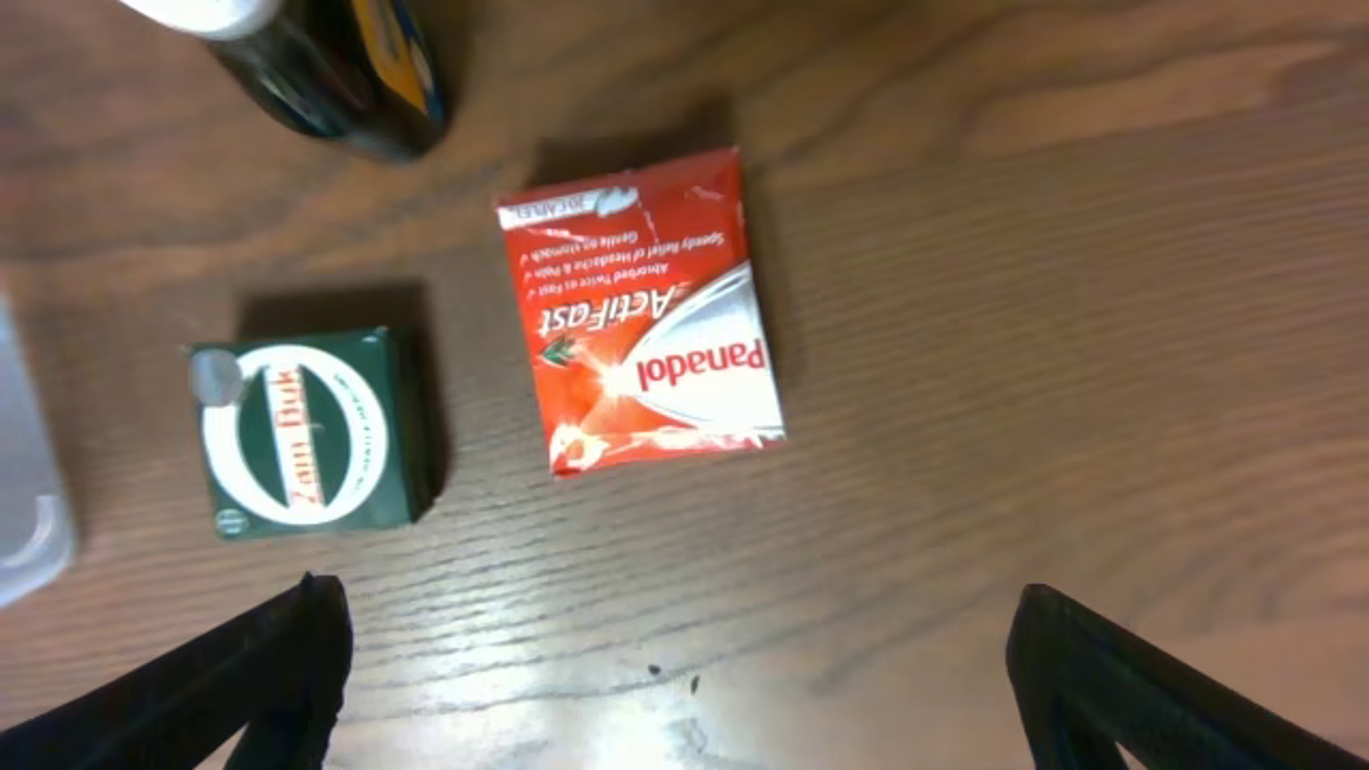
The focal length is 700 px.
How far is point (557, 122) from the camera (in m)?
0.22
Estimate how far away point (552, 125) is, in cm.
22.2
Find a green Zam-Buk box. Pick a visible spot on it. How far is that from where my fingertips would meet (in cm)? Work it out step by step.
Where the fingertips would meet: pixel (676, 637), depth ≈ 9.5 cm
Green Zam-Buk box: pixel (306, 396), depth ≈ 20.8 cm
Forward = object depth − fingertip depth = 20.8 − 9.5 = 11.3 cm
Right of the fingertips ≈ -11.2 cm
Down from the fingertips ≈ -3.0 cm
Distance = √(forward² + right² + down²) = √(11.3² + (-11.2)² + (-3.0)²) = 16.2 cm
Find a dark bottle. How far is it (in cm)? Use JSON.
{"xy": [326, 56], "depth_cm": 15.2}
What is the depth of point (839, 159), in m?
0.23
